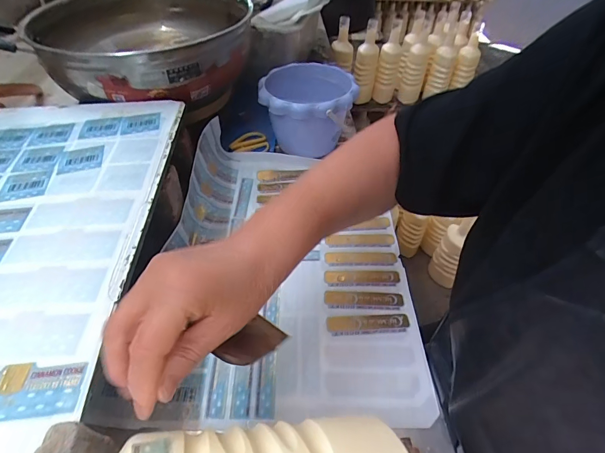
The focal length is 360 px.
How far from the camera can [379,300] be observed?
1.421 ft

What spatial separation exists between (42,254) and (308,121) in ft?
1.233

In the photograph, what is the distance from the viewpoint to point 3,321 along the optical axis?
27.6cm

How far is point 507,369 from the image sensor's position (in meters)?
0.239

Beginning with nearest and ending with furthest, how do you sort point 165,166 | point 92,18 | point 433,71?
point 165,166 < point 92,18 < point 433,71

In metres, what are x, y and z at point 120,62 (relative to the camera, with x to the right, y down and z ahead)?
(-0.222, -0.200, 0.443)

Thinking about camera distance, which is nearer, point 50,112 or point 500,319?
point 500,319

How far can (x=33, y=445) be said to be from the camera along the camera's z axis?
222 millimetres

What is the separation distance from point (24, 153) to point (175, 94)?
19.2 centimetres

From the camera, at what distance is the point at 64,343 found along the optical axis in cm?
26.4

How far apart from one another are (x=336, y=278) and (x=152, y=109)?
0.322 meters

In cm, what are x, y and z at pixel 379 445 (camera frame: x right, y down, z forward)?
(5.0, 14.1, 23.3)

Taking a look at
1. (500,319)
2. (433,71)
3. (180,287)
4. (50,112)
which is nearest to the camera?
(180,287)

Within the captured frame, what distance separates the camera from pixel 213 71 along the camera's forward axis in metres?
0.520

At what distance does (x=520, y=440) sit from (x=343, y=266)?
0.876 ft

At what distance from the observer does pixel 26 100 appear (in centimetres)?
69.4

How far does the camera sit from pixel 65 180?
38.1 cm

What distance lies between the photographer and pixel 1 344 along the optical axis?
0.865 ft

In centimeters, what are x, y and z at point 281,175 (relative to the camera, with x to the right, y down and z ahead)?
(-3.4, -8.3, 59.3)

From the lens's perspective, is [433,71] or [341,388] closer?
[341,388]

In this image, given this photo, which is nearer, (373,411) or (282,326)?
(373,411)

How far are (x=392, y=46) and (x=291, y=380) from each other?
1190 mm

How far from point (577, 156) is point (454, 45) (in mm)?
1265
